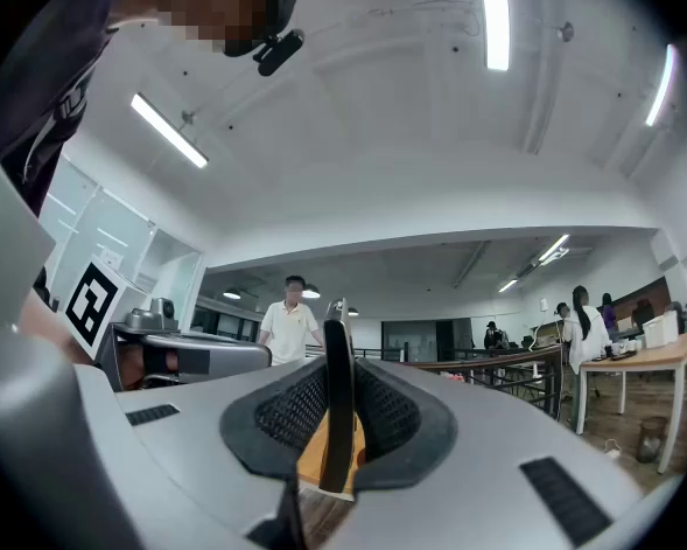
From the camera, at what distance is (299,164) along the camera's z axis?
270.2 cm

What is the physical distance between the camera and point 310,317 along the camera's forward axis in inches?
73.34

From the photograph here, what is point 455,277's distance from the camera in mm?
5456

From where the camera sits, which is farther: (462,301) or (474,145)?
(462,301)

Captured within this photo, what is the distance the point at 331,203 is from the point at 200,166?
194.2cm

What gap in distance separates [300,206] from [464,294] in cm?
613.2

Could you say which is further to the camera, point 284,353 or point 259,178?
point 259,178

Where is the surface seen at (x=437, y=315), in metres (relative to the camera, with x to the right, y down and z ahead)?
(3.314, 1.447, 5.740)

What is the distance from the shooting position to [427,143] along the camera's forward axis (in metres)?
2.191

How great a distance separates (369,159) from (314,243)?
5.308 feet

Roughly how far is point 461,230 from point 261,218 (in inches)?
117.65

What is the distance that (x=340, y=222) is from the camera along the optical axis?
221.7 cm

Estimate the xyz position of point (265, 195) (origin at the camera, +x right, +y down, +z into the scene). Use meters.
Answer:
(-1.510, -1.531, 3.060)

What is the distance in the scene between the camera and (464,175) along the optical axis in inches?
73.55

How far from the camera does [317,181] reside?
2659mm

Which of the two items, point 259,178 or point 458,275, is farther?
point 458,275

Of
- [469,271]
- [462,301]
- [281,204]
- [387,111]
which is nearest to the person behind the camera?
[387,111]

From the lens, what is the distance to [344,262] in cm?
518.7

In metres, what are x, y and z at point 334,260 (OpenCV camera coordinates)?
(-0.274, -0.410, 5.160)

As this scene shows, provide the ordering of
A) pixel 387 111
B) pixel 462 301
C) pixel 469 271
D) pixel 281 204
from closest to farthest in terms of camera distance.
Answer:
pixel 387 111, pixel 281 204, pixel 469 271, pixel 462 301

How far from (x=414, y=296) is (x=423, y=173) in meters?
4.898

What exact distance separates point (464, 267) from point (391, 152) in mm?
4278

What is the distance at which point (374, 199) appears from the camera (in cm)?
218.0
